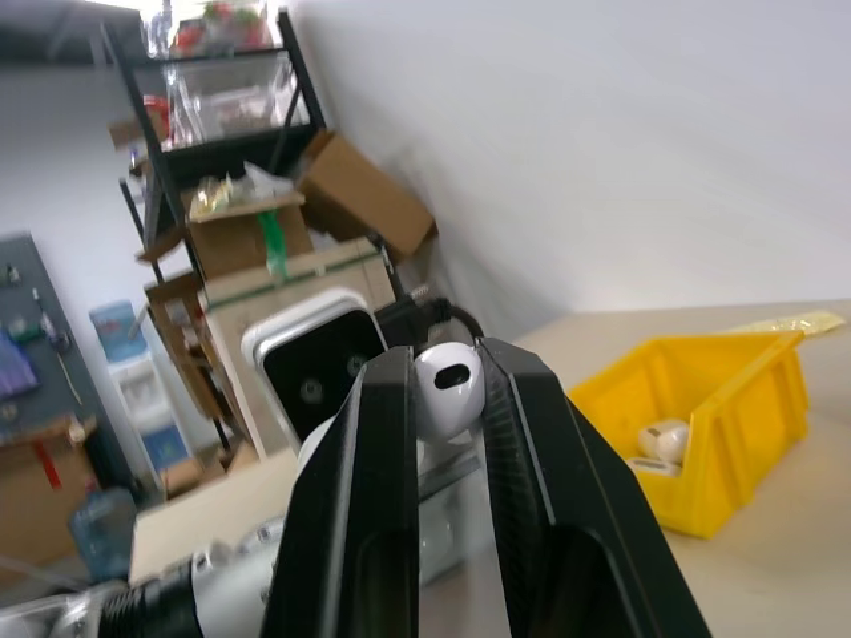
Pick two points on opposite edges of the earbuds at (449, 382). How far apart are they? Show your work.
Real size: about 1.7 cm
Endpoints: (448, 343), (452, 437)
Size in pixels = sqrt((452 - 448)^2 + (437 - 343)^2) = 94 px
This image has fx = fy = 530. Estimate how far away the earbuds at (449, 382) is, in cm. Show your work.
Depth = focal length * real size / size in pixels = 530 * 1.7 / 94 = 9.6 cm
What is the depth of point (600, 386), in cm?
40.3
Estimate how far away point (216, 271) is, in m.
1.036
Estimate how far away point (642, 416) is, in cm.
42.1
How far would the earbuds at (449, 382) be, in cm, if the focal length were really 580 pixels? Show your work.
Depth = focal length * real size / size in pixels = 580 * 1.7 / 94 = 10.5 cm
